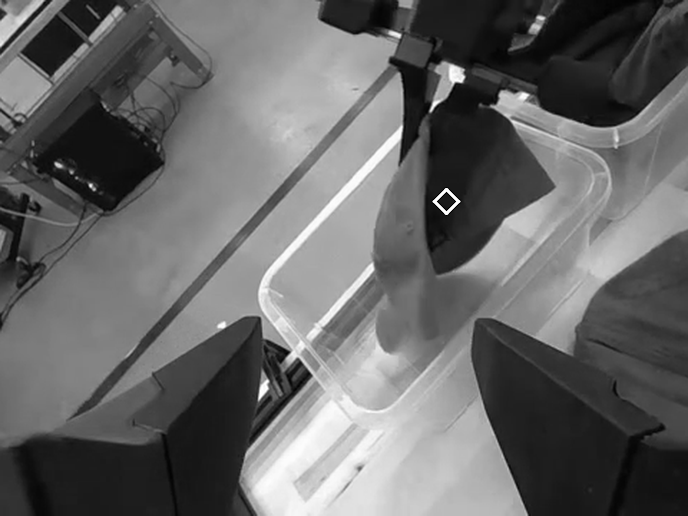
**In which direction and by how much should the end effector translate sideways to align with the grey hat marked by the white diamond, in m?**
0.065 right

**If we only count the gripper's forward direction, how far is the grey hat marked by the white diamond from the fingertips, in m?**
0.207

